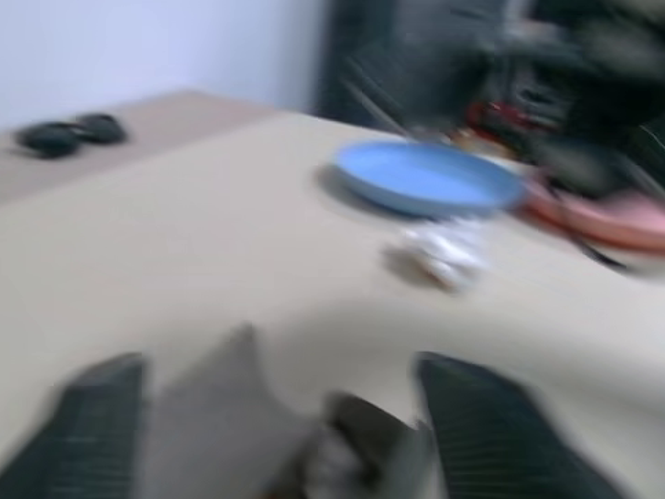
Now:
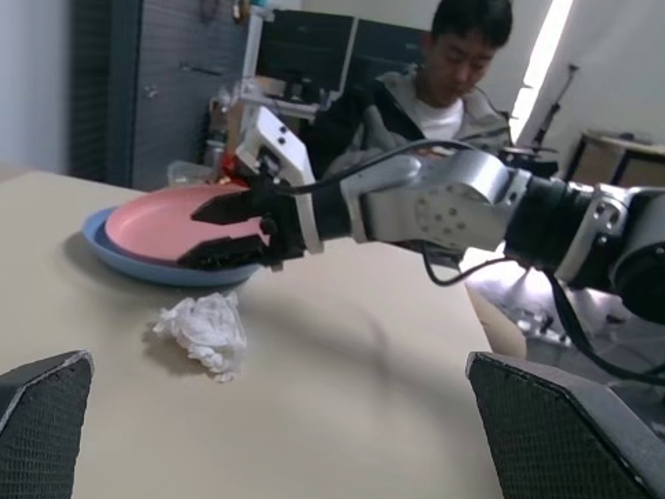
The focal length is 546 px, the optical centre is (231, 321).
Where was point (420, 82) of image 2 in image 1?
out of view
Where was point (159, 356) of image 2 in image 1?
[397, 269]
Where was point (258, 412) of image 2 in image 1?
[488, 325]
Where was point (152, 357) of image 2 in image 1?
[390, 270]
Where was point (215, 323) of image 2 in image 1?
[454, 243]
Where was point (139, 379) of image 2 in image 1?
[378, 283]
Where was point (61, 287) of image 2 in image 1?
[312, 206]
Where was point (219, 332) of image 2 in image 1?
[457, 251]
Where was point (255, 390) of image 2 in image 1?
[487, 308]
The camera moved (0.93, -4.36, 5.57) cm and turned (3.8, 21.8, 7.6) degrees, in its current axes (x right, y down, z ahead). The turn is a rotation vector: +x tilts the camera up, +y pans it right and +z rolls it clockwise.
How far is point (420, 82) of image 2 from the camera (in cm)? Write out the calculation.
Match in image 1: out of view, so can't triangulate
Estimated depth: about 120.5 cm
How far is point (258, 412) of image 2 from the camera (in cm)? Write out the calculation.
Match in image 1: (488, 325)
Lens distortion: small
Corrected for the turn = (488, 325) rotated by (-3.8, -21.8, -7.6) degrees = (265, 342)
Shift in y = 342 - 412 = -70 px
Pixels from centre = 342 - 321 = 21 px
Depth = (focal length * move down - pixels from centre * move ahead) / shift = (546 * (-4.36) - 21 * 5.57) / (-70) = (-2380.56 - 116.97) / (-70) = -2497.53 / (-70) = 35.7 cm
